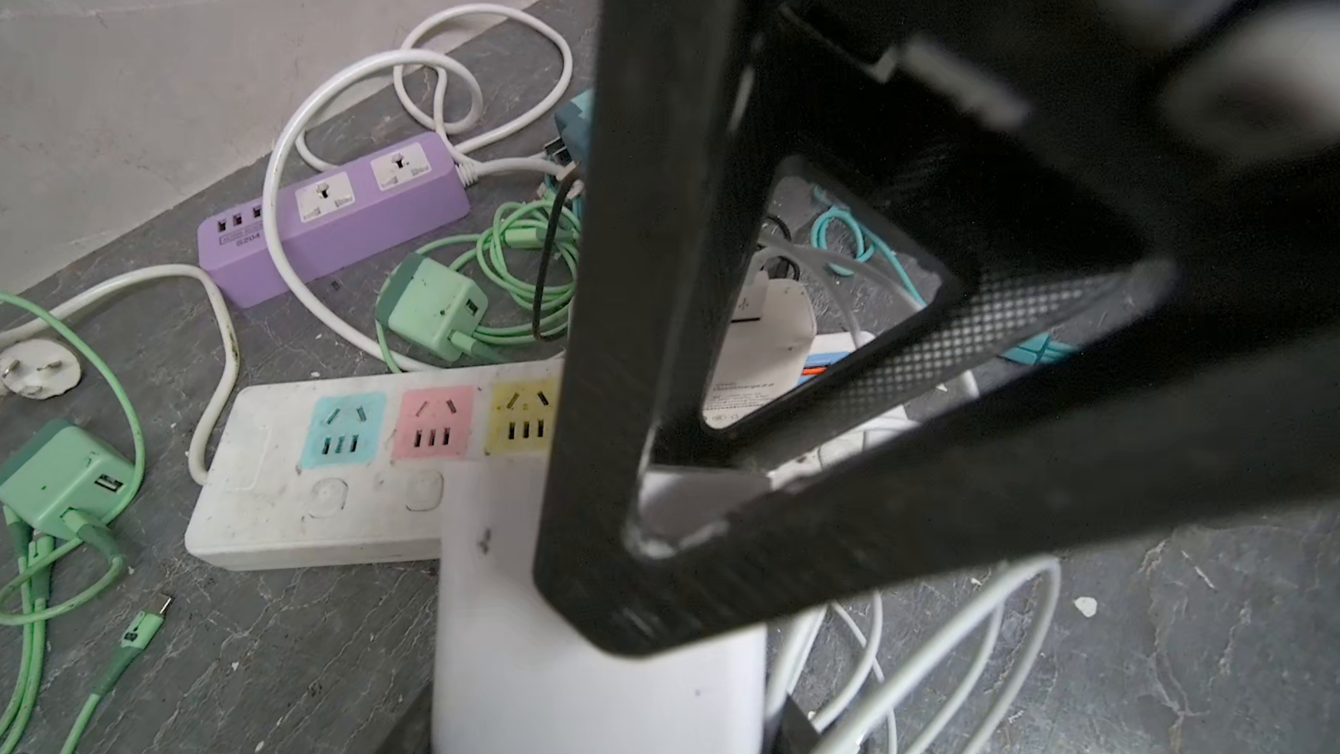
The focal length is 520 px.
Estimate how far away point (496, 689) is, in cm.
7.3
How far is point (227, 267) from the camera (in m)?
0.300
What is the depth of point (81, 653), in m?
0.227
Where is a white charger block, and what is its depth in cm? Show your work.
Position in the image: (595, 753)
Endpoints: (437, 652), (764, 669)
Size in pixels = √((764 - 437)² + (669 - 652)²) = 327 px
Physical size ≈ 4.7 cm
Depth = focal length · physical size / size in pixels = 520 · 4.7 / 327 = 7.5 cm
